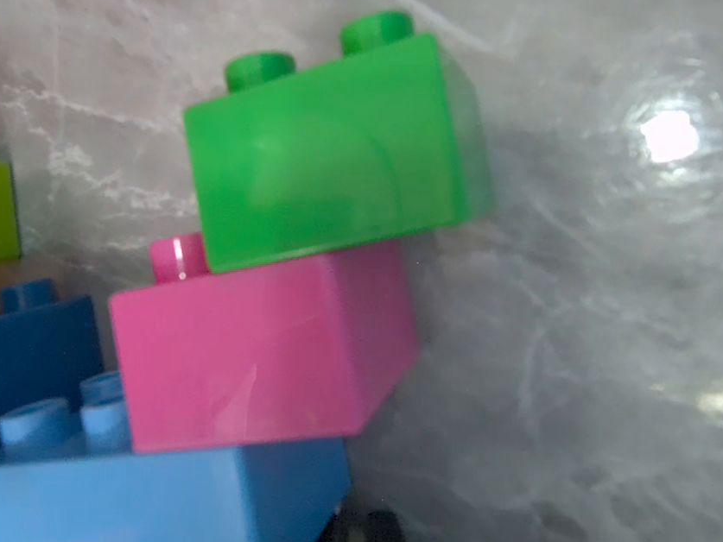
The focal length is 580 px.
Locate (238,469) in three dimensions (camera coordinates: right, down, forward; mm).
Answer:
(-15, 22, 73)

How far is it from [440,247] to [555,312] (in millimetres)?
20

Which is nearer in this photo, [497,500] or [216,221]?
[216,221]

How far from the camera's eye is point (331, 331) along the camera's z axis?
6.7 cm

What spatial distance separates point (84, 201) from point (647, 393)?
0.344 feet

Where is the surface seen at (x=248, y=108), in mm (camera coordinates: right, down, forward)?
(-13, -18, 67)

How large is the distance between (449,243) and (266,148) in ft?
0.12

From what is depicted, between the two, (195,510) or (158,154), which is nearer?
(195,510)

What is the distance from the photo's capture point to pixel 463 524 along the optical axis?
3.85 inches

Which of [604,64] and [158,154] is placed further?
[158,154]

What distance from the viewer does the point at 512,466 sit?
9.4 cm

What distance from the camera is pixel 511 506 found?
9.5cm

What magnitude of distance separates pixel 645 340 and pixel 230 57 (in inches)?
3.16

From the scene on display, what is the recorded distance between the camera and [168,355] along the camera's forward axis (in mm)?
74

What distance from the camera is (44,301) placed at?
0.360 feet

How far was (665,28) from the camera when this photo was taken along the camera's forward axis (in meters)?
0.08

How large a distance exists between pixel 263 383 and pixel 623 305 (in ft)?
0.17

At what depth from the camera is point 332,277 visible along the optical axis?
6.7cm

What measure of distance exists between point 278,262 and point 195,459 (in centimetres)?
2.6

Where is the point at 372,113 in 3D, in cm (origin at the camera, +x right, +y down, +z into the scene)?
(0.1, -1.6, 6.2)

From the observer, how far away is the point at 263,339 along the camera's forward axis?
2.73 inches
